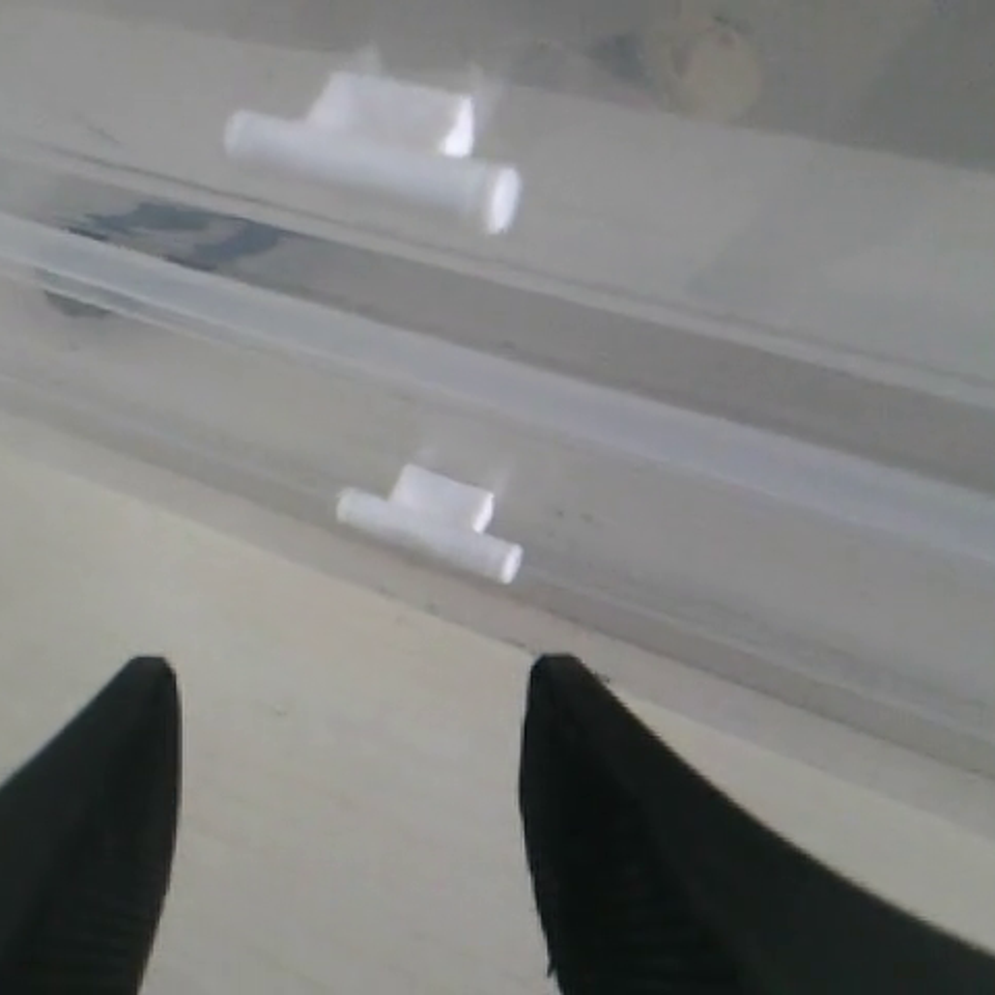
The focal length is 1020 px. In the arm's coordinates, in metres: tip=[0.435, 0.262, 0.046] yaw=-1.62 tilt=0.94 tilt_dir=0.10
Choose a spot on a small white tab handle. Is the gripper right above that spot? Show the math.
Small white tab handle: at (434, 517)
Where the gripper would land: (412, 835)
Offset right in the image ≈ 0.009 m
Offset up in the image ≈ 0.039 m
Image right, in the arm's axes = (cos(yaw), sin(yaw)) = (cos(-1.62), sin(-1.62)) = (-0.049, -0.999)
Image up, in the arm's axes = (-sin(yaw), cos(yaw)) = (0.999, -0.049)
Move = offset right × image right + offset up × image up = 0.009 × (-0.049, -0.999) + 0.039 × (0.999, -0.049) = (0.039, -0.011) m
Goal = tip + move = (0.435, 0.262) + (0.039, -0.011) = (0.474, 0.251) m
Length of the move = √(0.039² + (-0.011)²) = 0.041 m
Lined up (within 0.02 m)? 0.041 ≥ 0.02, so no
